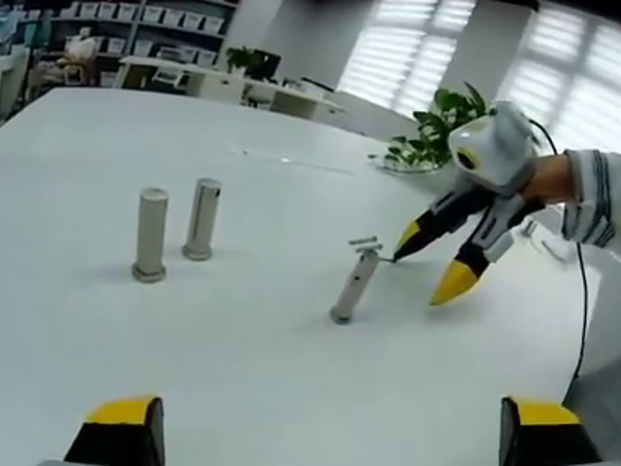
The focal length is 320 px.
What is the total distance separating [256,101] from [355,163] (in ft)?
13.380

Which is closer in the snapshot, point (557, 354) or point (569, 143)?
point (557, 354)

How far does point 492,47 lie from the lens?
7.406ft

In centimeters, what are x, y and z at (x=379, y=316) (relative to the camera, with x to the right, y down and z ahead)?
(6.1, 7.3, 26.9)

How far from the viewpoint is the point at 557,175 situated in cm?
24.3

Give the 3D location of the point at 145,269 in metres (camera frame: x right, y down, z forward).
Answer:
(-0.120, 0.024, 0.207)

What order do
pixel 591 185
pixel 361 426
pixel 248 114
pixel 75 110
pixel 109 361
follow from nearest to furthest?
pixel 109 361, pixel 361 426, pixel 591 185, pixel 75 110, pixel 248 114

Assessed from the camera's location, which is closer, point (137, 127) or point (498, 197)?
point (498, 197)

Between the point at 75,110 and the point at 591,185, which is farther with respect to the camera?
the point at 75,110

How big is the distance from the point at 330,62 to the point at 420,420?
4.992m

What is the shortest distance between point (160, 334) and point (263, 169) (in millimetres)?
369

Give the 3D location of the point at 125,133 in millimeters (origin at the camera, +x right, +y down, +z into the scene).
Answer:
(-320, -180, 466)

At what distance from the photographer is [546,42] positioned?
181.2 cm

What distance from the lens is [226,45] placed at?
4.289 m

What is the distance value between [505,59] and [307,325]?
310.1 cm

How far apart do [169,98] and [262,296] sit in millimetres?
874

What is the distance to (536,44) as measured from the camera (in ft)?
6.234

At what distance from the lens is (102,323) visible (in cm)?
16.2

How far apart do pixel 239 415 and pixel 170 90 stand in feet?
15.258

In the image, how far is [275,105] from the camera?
390.6 cm

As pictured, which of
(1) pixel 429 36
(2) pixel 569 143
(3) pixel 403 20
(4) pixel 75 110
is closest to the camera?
(4) pixel 75 110

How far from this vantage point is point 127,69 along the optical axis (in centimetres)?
255.0

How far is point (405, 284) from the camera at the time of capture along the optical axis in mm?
333
